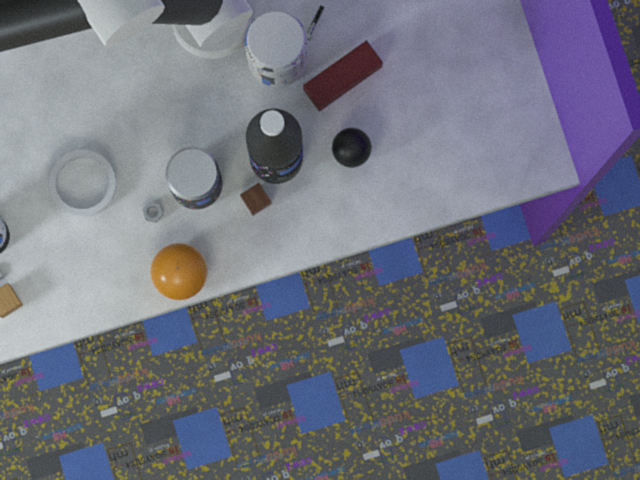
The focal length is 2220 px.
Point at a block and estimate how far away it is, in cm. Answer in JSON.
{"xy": [342, 75], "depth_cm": 312.7}
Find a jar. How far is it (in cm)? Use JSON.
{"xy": [276, 48], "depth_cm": 303.5}
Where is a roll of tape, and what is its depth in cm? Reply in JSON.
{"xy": [71, 158], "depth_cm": 313.4}
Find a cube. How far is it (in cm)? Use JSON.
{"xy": [255, 199], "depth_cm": 311.7}
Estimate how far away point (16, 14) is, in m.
2.750
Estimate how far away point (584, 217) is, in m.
3.869
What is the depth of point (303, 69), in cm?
314.1
